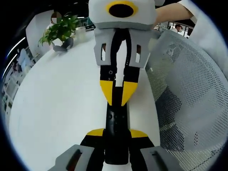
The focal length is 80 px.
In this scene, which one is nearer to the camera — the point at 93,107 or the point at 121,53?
the point at 93,107

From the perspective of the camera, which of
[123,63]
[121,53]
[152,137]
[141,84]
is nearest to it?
[152,137]

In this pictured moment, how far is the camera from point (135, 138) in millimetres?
75

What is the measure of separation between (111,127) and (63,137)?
113 mm

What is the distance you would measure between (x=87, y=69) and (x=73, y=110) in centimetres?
14.5

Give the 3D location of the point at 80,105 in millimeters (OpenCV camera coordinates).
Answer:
(-87, 32, 156)

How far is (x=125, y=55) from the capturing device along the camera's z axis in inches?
11.20

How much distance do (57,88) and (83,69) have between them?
0.369 ft

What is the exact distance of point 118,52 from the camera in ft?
0.988

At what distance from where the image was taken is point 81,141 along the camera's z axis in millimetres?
110

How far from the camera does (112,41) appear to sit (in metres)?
0.089

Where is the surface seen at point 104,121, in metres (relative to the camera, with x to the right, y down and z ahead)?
(-0.026, 0.058, 0.136)

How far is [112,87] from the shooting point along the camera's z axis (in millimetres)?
112

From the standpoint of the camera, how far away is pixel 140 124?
0.430ft

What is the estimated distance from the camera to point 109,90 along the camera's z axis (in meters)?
0.115

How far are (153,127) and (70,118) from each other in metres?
0.176

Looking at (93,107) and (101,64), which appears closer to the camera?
(101,64)
